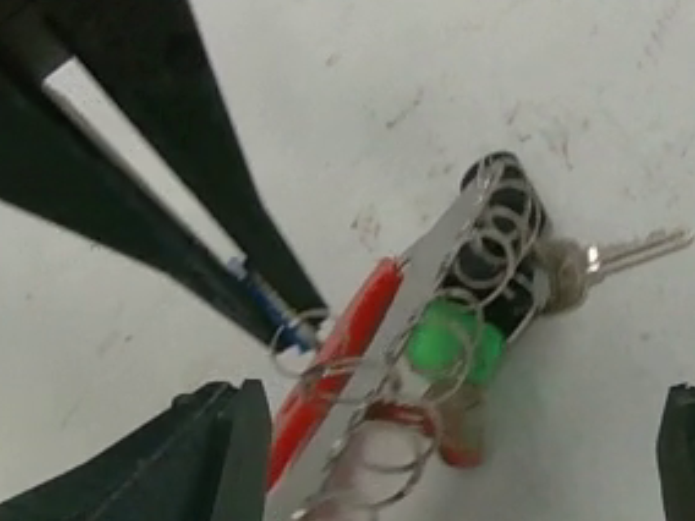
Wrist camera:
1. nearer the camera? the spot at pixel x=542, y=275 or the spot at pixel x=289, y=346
The spot at pixel x=289, y=346.
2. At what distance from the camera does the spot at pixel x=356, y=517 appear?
30.3 centimetres.
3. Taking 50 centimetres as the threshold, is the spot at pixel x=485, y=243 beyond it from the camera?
No.
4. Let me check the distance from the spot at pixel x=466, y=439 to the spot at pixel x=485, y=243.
5.4 centimetres.
